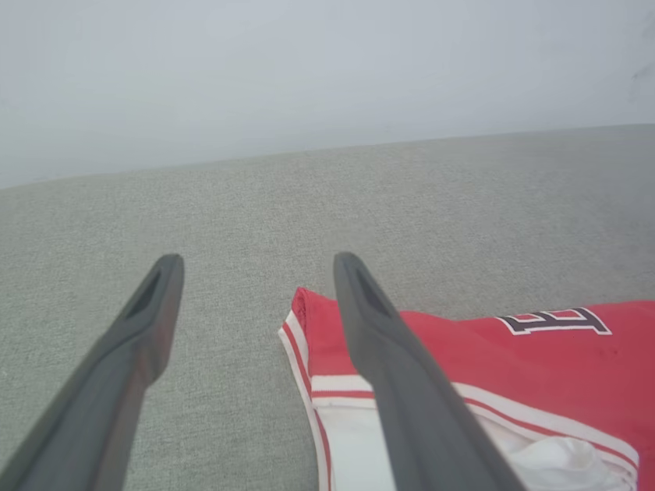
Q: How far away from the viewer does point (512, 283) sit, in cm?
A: It's about 31.5 cm away.
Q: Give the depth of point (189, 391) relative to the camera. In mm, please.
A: 228 mm.
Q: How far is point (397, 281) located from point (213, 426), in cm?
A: About 16.8 cm.
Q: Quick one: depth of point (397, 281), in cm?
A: It's 30.6 cm away.
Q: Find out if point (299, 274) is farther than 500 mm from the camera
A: No
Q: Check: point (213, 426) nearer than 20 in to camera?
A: Yes
